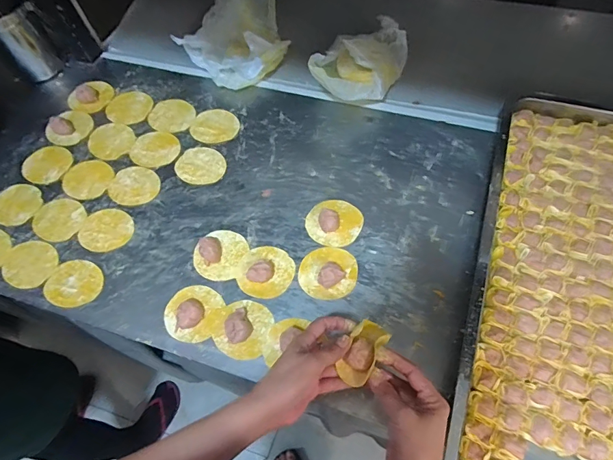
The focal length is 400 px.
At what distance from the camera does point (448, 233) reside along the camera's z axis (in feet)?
1.900

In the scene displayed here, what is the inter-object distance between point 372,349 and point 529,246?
0.870 feet

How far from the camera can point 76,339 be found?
48.21 inches

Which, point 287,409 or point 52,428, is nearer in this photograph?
point 287,409

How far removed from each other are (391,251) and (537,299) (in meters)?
0.191

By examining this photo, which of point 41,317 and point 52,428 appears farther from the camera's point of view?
point 41,317

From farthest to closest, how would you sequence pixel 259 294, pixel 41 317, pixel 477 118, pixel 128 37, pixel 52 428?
1. pixel 41 317
2. pixel 128 37
3. pixel 52 428
4. pixel 477 118
5. pixel 259 294

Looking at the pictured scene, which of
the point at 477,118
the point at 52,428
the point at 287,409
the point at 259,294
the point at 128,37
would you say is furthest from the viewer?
the point at 128,37

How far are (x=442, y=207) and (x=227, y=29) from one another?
1.732ft

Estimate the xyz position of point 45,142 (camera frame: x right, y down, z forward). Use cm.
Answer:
(-46.4, -15.6, 72.4)

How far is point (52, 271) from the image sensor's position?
0.602 m

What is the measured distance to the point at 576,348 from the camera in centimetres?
45.2

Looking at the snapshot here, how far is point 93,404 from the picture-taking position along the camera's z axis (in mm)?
1272

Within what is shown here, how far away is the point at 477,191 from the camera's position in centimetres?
60.2

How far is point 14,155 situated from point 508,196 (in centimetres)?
82.1

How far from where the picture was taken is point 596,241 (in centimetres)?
51.8

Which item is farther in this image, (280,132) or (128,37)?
(128,37)

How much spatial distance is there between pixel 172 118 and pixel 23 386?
0.538 meters

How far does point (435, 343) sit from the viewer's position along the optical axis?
1.681ft

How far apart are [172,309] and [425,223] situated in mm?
381

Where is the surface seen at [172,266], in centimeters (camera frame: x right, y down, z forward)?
(-19.6, 5.4, 58.8)

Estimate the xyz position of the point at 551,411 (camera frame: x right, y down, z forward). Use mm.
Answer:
(269, 200, 429)

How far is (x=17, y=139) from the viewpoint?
739 mm
